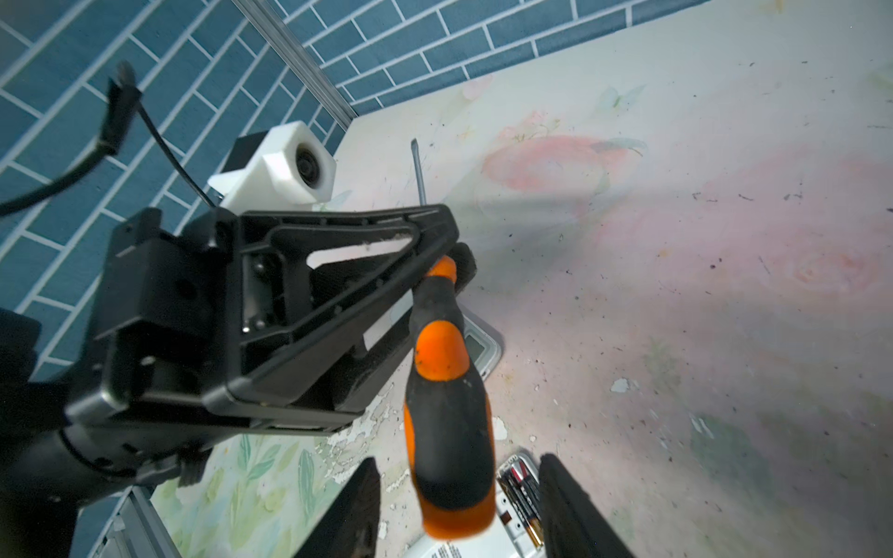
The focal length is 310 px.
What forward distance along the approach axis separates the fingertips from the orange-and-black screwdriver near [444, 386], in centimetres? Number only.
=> 0.8
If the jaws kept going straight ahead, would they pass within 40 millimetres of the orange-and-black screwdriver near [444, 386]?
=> yes
